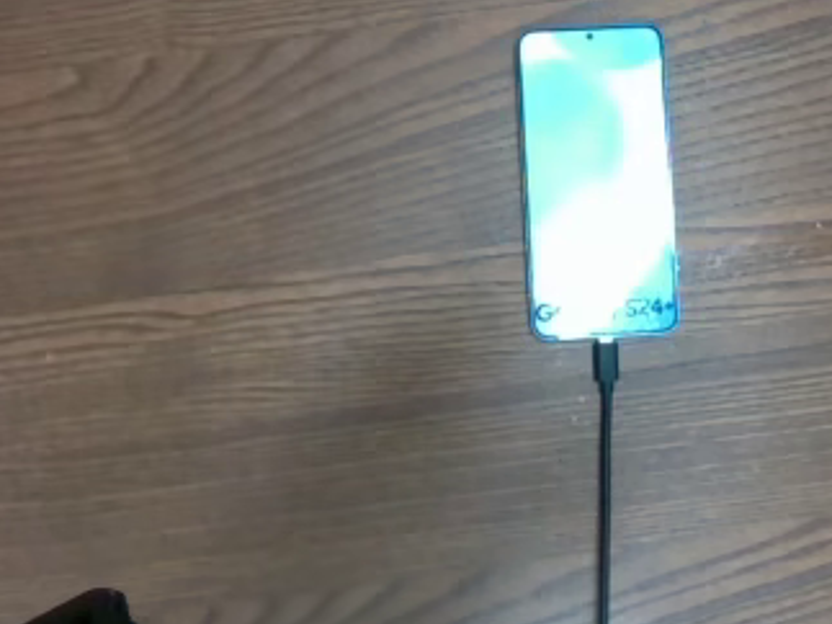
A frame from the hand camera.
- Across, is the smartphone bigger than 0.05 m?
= yes
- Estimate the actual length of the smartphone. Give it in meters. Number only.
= 0.159
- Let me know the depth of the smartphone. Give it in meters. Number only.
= 0.426
